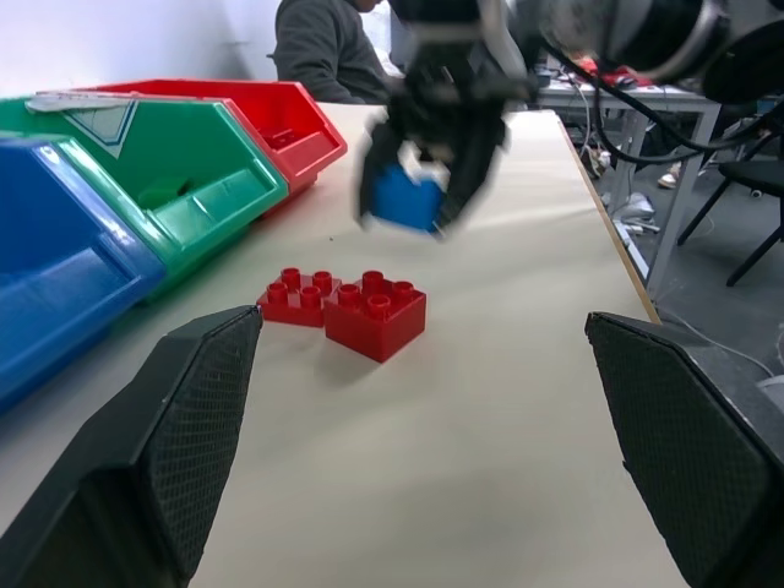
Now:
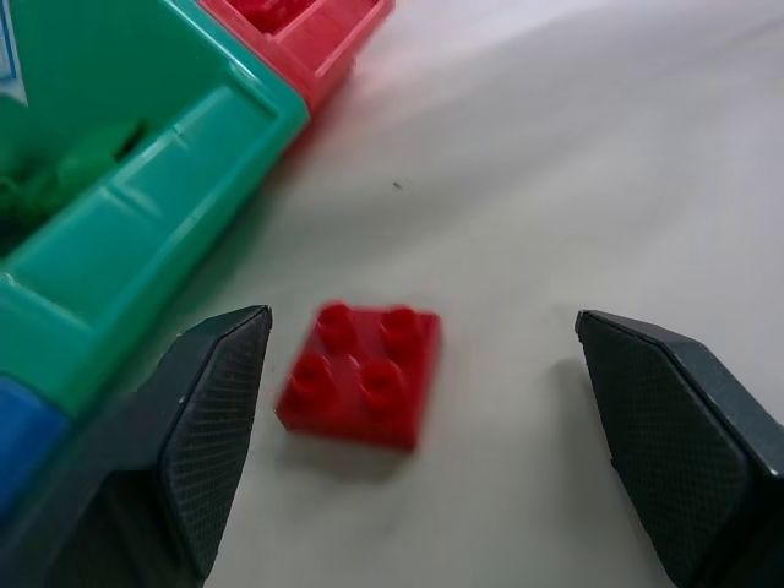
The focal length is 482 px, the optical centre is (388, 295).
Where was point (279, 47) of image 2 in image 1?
[279, 156]
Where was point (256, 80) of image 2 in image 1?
[265, 169]
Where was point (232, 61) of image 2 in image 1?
[254, 158]
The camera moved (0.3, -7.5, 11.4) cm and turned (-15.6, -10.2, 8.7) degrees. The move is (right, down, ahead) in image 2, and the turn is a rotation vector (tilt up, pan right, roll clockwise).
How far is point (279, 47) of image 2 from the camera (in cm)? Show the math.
In image 1: (279, 156)
Lens distortion: small
Corrected for the turn = (279, 156) rotated by (15.6, 10.2, -8.7) degrees = (327, 19)
Parallax in x = 327 − 279 = 48 px
Pixels from centre = 327 − 388 = -61 px
Depth = (focal length × move right − pixels from centre × move ahead) / parallax = (482 × 0.3 − (-61) × 11.4) / 48 = (144.6 − (-695.4)) / 48 = 840 / 48 = 17.5 cm
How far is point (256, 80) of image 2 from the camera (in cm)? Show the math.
In image 1: (265, 169)
Lens distortion: small
Corrected for the turn = (265, 169) rotated by (15.6, 10.2, -8.7) degrees = (316, 38)
Parallax in x = 316 − 256 = 60 px
Pixels from centre = 316 − 388 = -72 px
Depth = (focal length × move right − pixels from centre × move ahead) / parallax = (482 × 0.3 − (-72) × 11.4) / 60 = (144.6 − (-820.8)) / 60 = 965.4 / 60 = 16.1 cm
